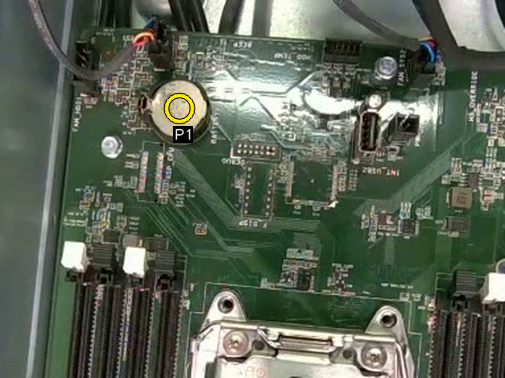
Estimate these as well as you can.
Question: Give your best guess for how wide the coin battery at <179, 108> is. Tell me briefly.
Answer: Just about 0.022m.

